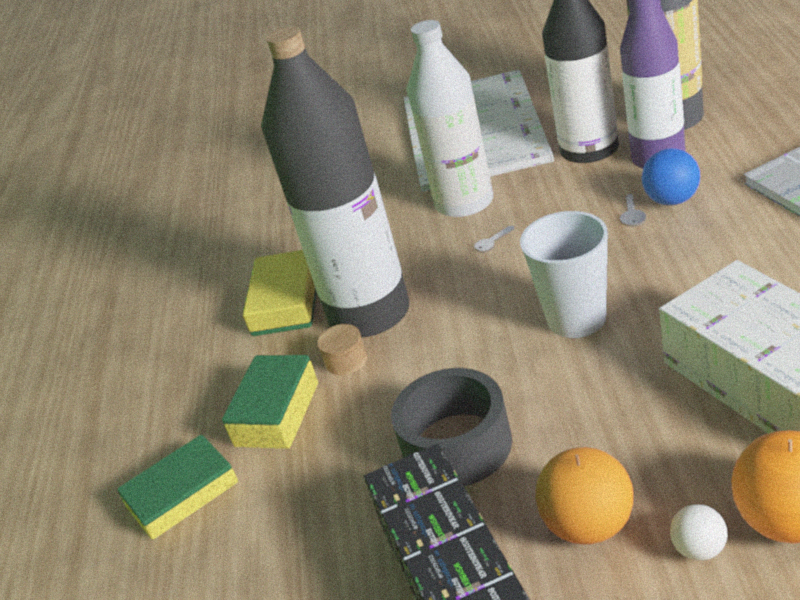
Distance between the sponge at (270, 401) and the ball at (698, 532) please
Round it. 16 inches
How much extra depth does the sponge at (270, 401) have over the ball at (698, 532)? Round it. 8 inches
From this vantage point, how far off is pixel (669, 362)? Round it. 37 inches
